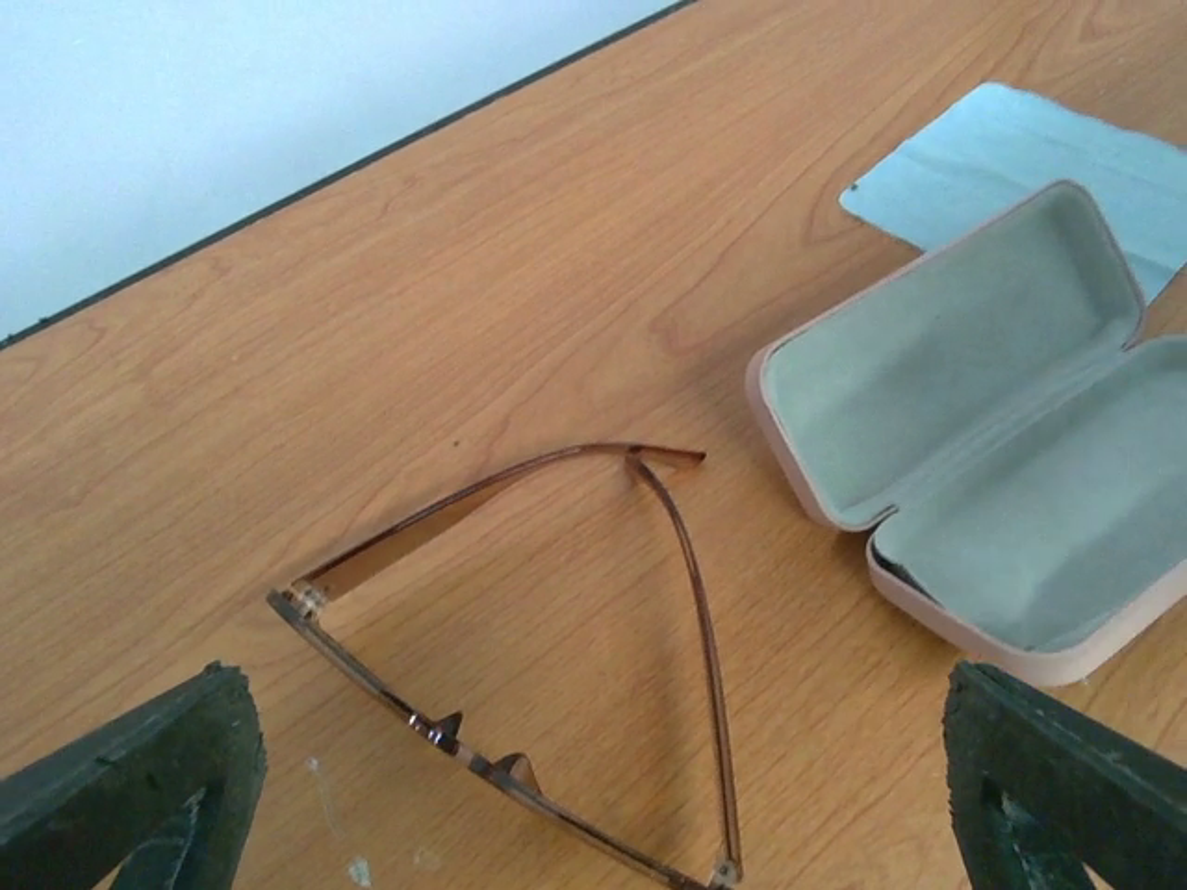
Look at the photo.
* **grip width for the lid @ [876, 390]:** 6.4cm
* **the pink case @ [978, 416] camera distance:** 26.2cm
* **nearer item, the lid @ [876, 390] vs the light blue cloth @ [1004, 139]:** the lid
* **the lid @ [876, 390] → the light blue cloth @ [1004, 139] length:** 20.4cm
